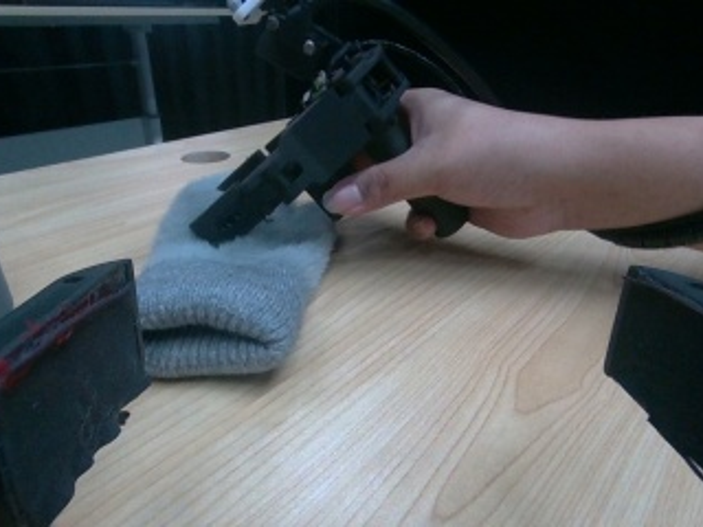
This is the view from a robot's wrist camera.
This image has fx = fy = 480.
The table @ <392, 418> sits 18 cm from the camera.
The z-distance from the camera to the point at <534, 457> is 16 cm.
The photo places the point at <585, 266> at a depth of 29 cm.
